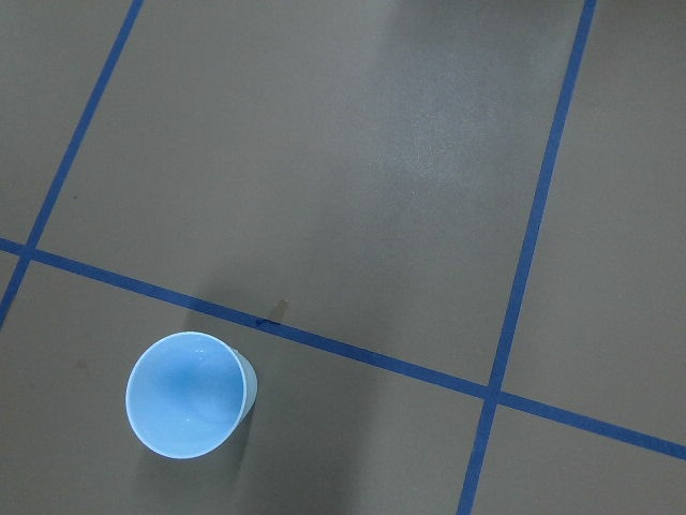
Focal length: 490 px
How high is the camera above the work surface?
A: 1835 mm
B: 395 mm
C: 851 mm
B
